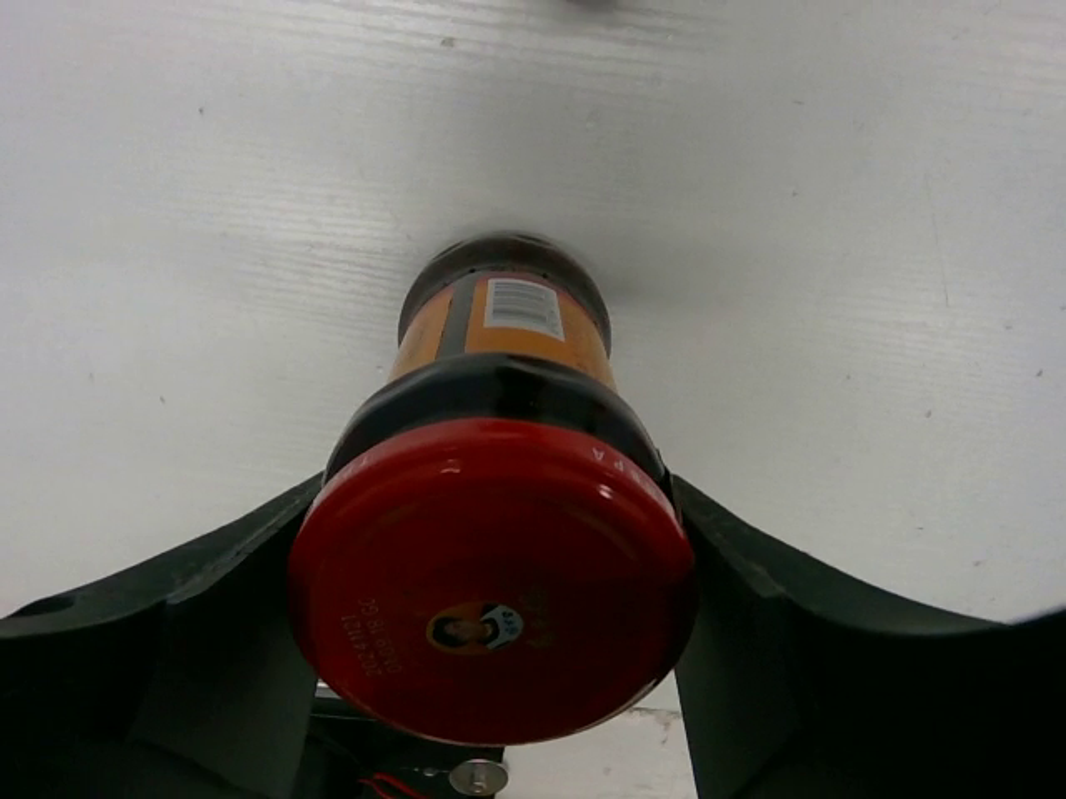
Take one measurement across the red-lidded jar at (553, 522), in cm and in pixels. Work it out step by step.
Real span ≈ 6.2 cm
Endpoints: (349, 426), (694, 589)
Span in the image = sqrt((694 - 349)^2 + (589 - 426)^2) = 382 px
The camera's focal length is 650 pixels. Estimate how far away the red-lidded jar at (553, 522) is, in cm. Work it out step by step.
Depth = focal length * real span / span in the image = 650 * 6.2 / 382 = 10.5 cm
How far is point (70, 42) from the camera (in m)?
0.18
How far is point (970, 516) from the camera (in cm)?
26.2
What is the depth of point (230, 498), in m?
0.25
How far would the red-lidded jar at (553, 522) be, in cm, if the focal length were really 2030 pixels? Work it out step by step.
Depth = focal length * real span / span in the image = 2030 * 6.2 / 382 = 32.9 cm
